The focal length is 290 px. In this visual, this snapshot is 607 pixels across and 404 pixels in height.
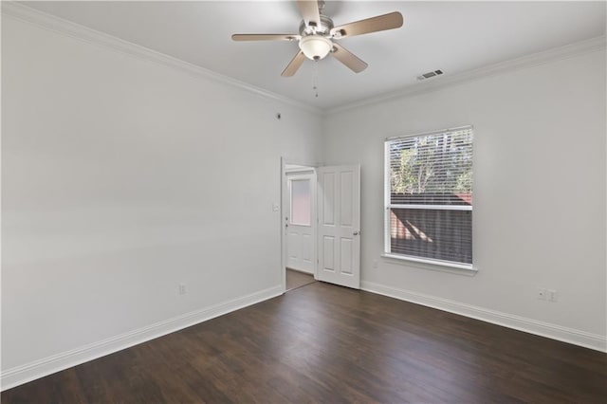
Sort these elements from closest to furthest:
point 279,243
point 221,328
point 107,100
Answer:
point 107,100 < point 221,328 < point 279,243

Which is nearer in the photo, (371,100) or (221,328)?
(221,328)

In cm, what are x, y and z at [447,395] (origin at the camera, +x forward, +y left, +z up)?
(220, -109, -146)

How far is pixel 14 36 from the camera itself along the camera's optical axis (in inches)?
93.2

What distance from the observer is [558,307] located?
3.11m

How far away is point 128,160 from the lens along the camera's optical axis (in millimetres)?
2973

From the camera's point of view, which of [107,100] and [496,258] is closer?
[107,100]

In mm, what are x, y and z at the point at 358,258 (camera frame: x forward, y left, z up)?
(4695, -878, -908)

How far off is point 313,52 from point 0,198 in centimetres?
273

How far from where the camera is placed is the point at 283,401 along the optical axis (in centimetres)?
214

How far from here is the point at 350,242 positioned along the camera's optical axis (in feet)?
15.8

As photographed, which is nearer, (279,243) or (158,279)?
(158,279)

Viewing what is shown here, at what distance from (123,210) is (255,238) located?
174 centimetres

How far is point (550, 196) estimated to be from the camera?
3.14 metres

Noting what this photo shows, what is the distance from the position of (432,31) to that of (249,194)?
2.83m

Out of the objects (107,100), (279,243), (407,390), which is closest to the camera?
(407,390)

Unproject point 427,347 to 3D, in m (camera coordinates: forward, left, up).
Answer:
(2.90, -1.23, -1.45)

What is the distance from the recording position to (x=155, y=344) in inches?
117

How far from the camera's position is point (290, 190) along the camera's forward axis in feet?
20.7

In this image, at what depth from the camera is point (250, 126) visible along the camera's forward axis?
13.5 ft

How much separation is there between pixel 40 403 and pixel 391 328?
3.16 m

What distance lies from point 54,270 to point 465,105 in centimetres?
474

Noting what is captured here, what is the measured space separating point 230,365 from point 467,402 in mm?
1900
